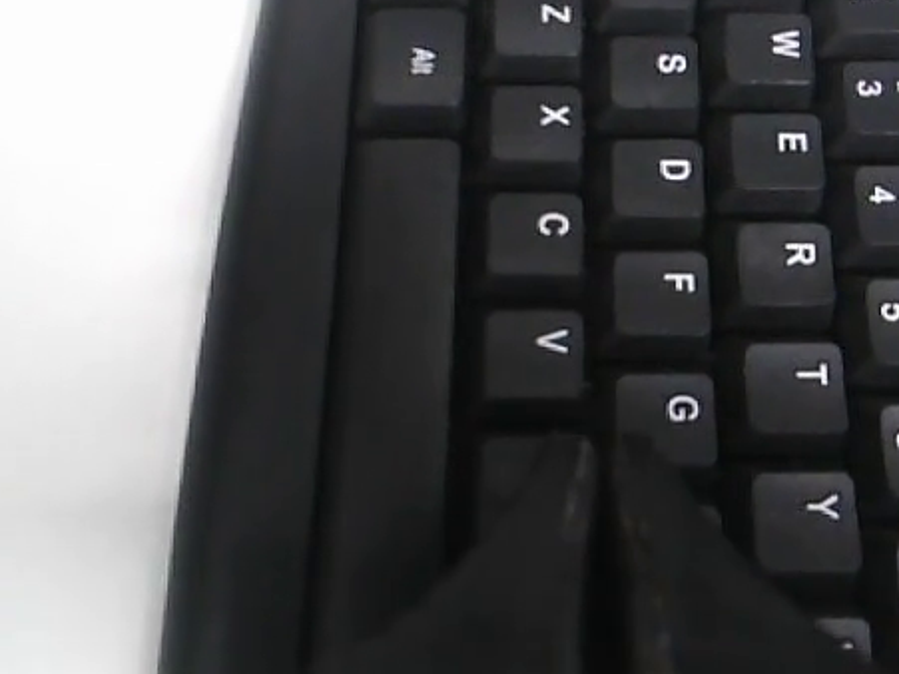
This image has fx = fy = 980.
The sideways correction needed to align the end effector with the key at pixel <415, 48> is 0.029m to the left.
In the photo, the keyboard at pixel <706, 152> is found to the right of the gripper.
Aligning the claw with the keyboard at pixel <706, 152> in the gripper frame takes 0.018m to the right and 0.038m up.
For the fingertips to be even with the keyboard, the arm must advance 0.054m.
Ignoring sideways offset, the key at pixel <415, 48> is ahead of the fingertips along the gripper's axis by 0.063m.
